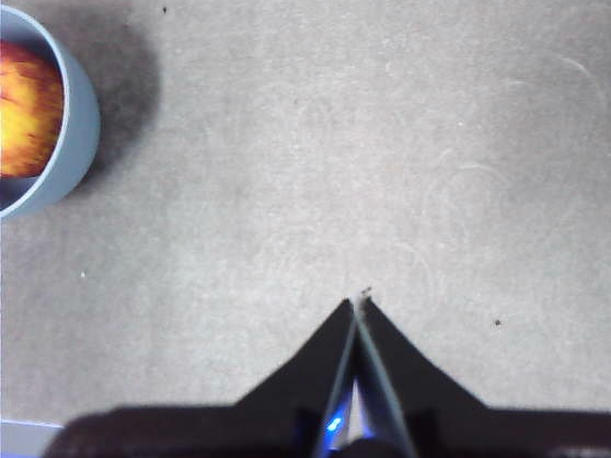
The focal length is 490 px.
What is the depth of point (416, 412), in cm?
7.4
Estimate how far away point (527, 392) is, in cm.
25.4
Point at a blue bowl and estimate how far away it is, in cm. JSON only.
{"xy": [37, 197], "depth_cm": 25.6}
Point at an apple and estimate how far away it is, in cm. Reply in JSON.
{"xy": [30, 82], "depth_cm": 25.8}
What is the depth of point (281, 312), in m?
0.28
